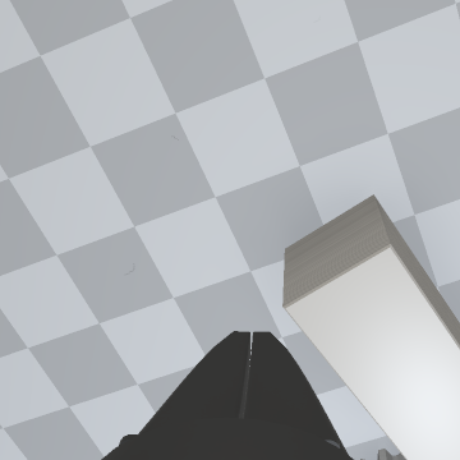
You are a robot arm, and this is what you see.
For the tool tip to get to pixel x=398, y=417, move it 6 cm to the right, 8 cm down and 6 cm forward.
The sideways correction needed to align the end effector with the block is 5 cm to the right.
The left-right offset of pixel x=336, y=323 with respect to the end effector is 3 cm to the right.
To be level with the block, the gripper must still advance 6 cm.
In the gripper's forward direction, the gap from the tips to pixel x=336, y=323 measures 6 cm.
